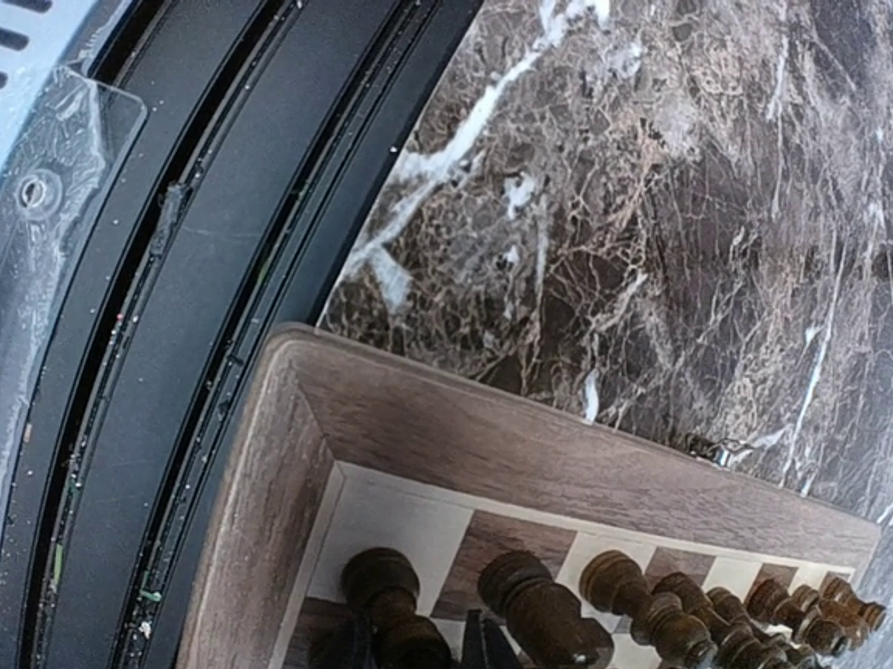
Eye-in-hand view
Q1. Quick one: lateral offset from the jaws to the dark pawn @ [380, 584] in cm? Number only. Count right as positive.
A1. -0.8

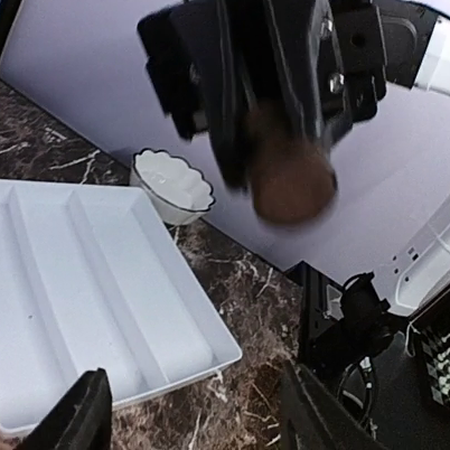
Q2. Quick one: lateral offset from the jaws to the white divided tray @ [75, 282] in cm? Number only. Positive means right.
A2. -12.2

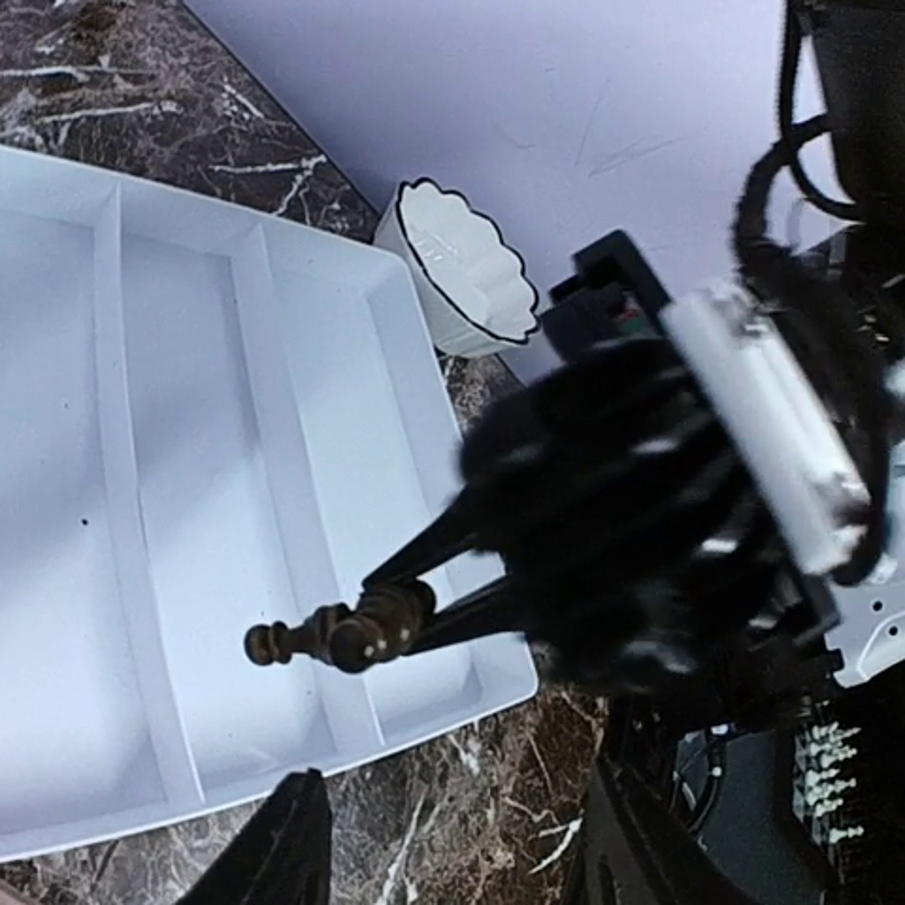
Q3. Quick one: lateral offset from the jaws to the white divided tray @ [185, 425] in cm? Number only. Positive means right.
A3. -11.8

